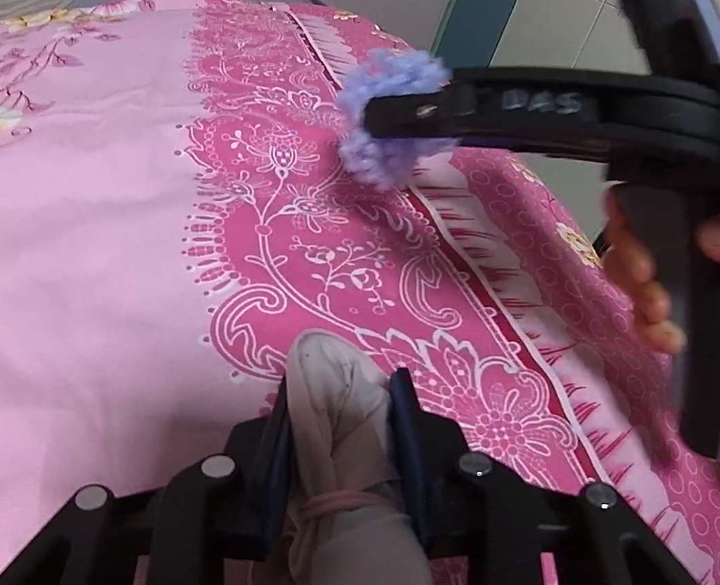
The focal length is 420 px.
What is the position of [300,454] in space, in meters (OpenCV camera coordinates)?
(-0.014, 0.039, 0.095)

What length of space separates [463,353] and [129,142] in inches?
8.44

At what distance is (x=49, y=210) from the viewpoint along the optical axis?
0.163 metres

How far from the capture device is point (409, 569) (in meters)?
0.067

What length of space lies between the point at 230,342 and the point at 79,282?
0.071 metres

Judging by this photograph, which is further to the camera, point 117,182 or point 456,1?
point 456,1

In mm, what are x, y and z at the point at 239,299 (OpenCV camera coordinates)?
(-48, 3, 165)

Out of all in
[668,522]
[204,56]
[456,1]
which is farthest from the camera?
[456,1]

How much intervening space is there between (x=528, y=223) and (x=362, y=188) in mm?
120

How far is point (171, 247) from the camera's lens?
171 mm

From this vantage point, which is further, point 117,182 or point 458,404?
point 117,182

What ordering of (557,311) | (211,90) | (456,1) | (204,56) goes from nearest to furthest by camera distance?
(557,311) < (211,90) < (204,56) < (456,1)

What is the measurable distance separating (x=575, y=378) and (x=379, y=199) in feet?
0.469

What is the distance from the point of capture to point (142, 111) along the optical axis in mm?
235

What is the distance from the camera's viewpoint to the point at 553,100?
10.0 cm

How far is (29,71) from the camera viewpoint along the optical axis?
9.73 inches

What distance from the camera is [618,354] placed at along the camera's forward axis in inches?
7.96

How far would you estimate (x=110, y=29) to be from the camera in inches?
13.29

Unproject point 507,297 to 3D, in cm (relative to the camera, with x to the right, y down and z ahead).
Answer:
(7.6, 0.3, 20.9)

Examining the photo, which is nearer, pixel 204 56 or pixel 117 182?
pixel 117 182

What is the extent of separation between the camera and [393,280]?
195mm

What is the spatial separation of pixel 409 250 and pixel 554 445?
0.118 m

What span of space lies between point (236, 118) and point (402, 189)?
118 mm
